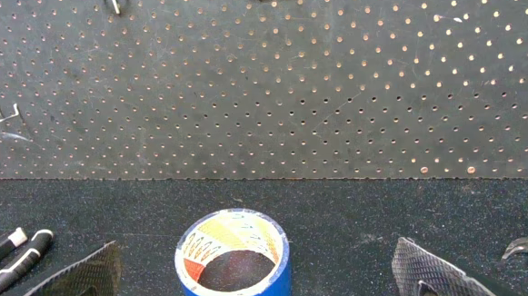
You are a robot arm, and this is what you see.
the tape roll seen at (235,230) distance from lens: 10.8 in
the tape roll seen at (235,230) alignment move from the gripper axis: left 0.9 in and down 4.7 in
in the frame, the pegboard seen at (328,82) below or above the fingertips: above
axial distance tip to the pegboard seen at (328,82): 9.9 in
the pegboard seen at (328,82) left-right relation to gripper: right
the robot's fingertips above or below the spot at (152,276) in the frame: above
